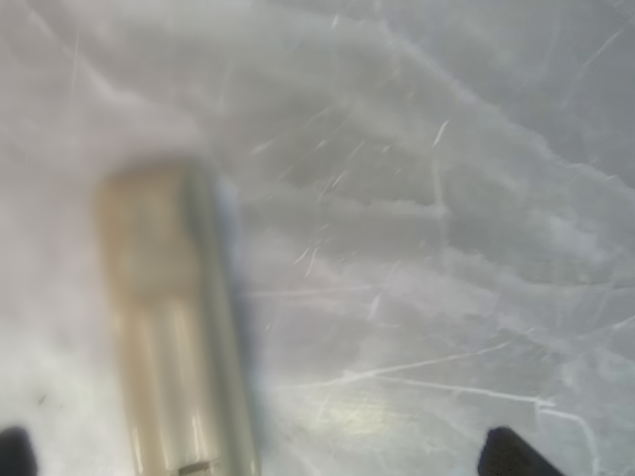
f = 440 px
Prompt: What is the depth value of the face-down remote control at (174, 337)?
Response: Its depth is about 172 mm.

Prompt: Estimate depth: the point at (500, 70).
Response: It's about 223 mm away.

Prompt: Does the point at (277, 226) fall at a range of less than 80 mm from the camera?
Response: Nope.

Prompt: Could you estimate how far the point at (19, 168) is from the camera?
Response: Estimated at 179 mm.

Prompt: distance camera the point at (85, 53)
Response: Maybe 184 mm.

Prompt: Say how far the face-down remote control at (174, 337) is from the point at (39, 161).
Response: Somewhere around 96 mm.

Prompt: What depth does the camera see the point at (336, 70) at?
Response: 207 mm.

